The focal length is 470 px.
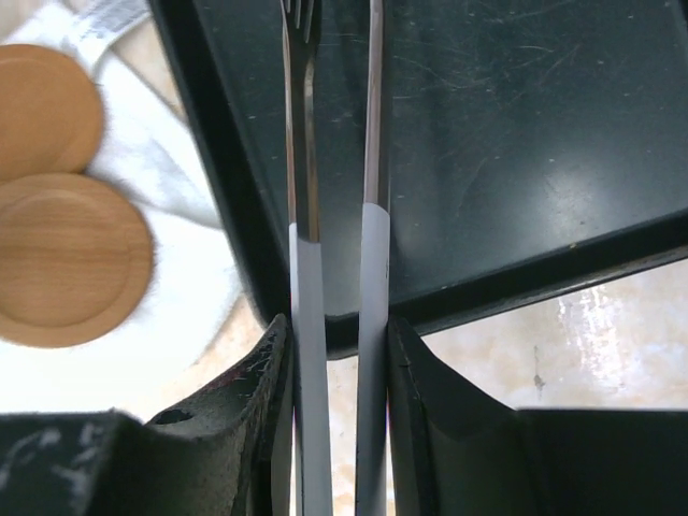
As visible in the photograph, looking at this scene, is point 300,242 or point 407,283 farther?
point 407,283

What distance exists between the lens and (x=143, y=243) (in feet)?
0.823

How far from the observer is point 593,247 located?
21.0cm

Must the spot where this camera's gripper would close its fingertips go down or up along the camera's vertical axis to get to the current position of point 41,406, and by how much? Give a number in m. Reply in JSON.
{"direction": "down", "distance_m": 0.063}

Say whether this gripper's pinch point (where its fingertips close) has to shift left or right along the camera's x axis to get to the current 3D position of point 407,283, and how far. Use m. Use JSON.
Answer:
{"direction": "right", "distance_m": 0.031}

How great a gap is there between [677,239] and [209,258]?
0.717ft

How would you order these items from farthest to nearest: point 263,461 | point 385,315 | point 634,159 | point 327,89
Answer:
point 327,89, point 634,159, point 385,315, point 263,461

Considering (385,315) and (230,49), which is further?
(230,49)

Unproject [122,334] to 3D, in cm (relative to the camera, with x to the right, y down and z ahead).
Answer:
(-11.8, 4.1, 25.1)

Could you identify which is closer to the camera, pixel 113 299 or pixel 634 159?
pixel 634 159

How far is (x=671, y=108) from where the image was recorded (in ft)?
0.655

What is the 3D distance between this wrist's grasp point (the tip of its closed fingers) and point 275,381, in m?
0.057

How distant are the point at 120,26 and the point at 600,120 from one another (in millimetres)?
249

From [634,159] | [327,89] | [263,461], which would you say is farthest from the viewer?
[327,89]

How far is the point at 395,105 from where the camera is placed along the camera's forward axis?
23.0 cm

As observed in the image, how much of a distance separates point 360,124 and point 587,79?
10.7 centimetres

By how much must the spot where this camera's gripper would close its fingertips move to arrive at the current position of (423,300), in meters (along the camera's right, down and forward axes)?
(0.038, 0.000, 0.082)

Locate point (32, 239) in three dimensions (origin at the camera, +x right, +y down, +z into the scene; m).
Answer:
(-0.156, -0.009, 0.238)

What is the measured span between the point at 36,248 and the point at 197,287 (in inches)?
3.18

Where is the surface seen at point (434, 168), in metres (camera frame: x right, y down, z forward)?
(0.045, -0.044, 0.227)

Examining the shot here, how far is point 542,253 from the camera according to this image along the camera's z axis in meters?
0.218

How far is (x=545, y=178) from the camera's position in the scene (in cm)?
21.5

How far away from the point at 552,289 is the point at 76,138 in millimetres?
254

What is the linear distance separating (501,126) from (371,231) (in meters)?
0.122

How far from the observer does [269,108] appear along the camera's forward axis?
0.807 ft

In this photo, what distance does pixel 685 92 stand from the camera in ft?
0.650

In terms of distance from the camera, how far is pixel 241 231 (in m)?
0.233
